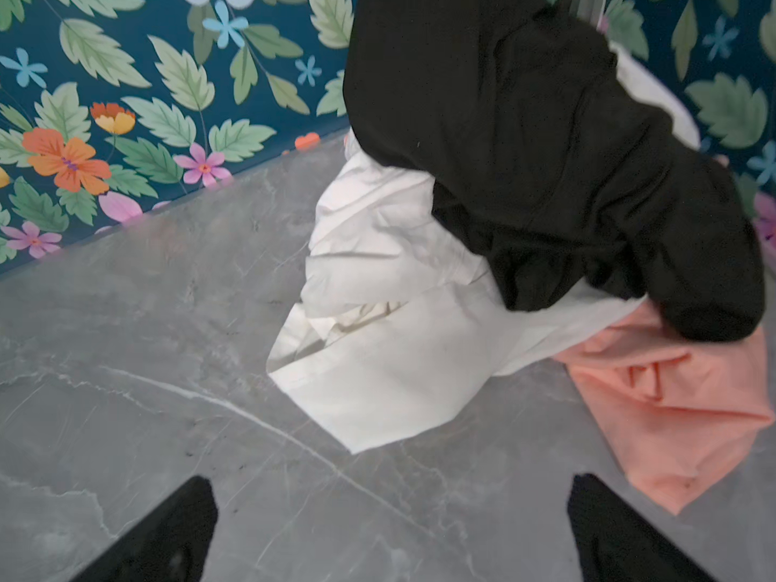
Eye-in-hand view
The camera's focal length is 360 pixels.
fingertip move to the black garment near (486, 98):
right by 6 centimetres, up by 8 centimetres, forward by 18 centimetres
